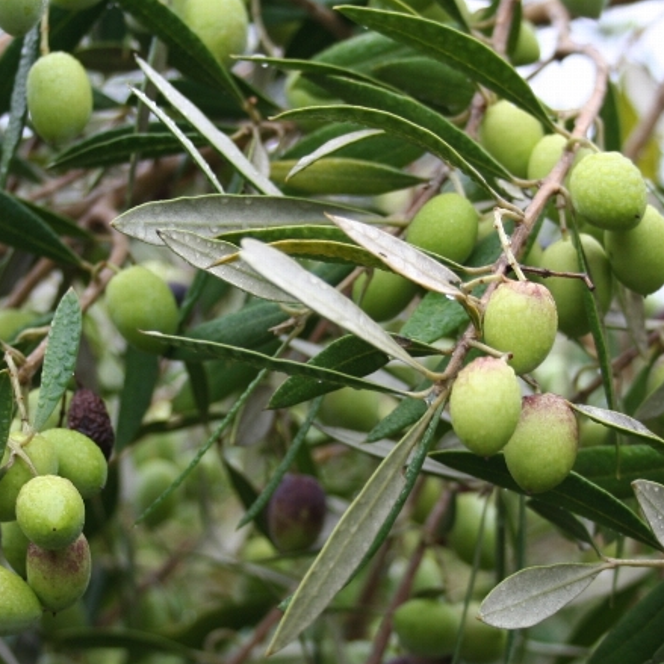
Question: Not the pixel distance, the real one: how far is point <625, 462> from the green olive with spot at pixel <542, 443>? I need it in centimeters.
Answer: About 7.9 cm.

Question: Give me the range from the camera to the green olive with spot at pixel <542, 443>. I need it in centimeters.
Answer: About 32.4 cm.

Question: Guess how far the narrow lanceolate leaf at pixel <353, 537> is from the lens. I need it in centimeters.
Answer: About 32.6 cm.

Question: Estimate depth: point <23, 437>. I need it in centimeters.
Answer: About 35.1 cm.

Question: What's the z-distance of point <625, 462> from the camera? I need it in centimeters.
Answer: About 39.6 cm.

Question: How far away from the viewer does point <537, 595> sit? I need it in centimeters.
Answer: About 35.0 cm.

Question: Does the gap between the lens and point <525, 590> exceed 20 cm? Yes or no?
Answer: Yes.

